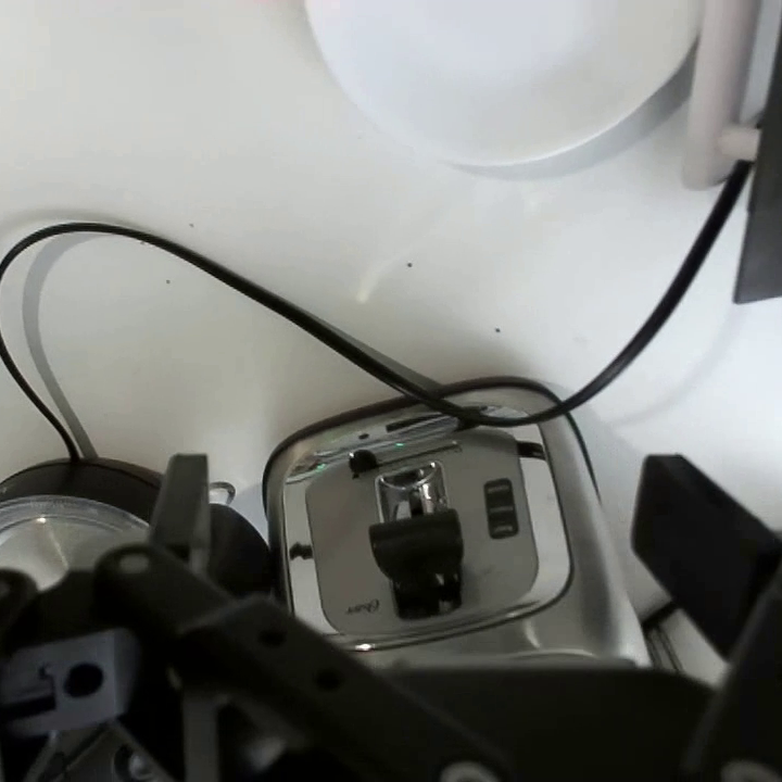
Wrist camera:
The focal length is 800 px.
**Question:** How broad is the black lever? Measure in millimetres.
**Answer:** 33

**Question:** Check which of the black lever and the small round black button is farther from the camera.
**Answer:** small round black button

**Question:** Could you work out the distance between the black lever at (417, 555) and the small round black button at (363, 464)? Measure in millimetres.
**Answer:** 88

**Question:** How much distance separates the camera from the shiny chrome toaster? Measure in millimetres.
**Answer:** 327

